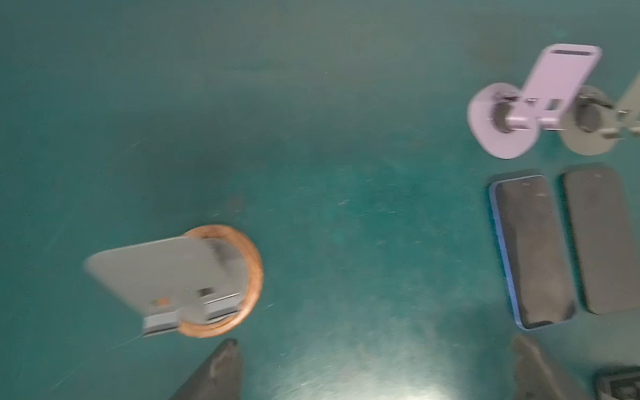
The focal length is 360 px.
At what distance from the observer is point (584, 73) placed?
10.79 inches

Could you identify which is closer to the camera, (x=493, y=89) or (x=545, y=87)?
(x=545, y=87)

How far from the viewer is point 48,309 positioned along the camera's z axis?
35.9cm

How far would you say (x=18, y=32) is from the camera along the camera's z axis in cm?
38.5

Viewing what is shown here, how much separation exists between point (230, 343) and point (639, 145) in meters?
0.504

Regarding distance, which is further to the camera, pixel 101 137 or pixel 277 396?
pixel 101 137

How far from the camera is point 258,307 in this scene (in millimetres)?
358

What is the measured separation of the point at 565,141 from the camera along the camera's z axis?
1.233ft

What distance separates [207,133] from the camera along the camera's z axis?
0.375 m

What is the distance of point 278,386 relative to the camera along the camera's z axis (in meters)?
0.350

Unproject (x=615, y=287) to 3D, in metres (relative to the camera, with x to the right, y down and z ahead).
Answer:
(0.324, 0.091, 0.356)

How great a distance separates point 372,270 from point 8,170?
1.139ft

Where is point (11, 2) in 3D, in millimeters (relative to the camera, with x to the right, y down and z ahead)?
(-302, -185, 388)

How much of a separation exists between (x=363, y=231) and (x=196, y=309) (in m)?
0.160

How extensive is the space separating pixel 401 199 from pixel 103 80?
1.045ft

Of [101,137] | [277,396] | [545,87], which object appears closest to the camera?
[545,87]

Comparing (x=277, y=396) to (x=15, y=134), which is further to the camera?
(x=15, y=134)

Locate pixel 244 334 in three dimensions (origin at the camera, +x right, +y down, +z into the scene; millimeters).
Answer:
(-66, 114, 355)

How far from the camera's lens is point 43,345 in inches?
14.00

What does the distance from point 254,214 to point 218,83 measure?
0.133 metres

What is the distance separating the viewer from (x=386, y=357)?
1.153 feet

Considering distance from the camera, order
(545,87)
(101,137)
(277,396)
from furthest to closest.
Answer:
(101,137)
(277,396)
(545,87)

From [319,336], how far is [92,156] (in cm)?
26.8
